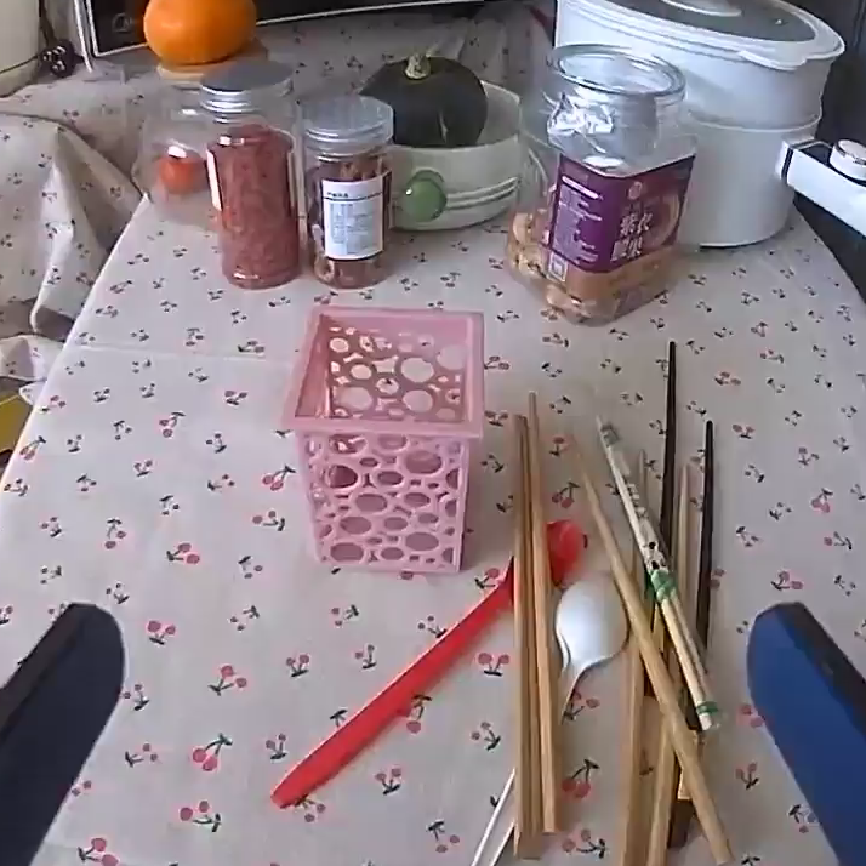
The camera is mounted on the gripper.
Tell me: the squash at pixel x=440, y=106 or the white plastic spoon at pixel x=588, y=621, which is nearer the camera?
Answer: The white plastic spoon
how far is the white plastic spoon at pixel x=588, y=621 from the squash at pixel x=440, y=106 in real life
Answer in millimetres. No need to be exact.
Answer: 372 mm
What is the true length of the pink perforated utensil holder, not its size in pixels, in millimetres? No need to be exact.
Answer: 116 mm
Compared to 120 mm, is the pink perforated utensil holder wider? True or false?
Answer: False
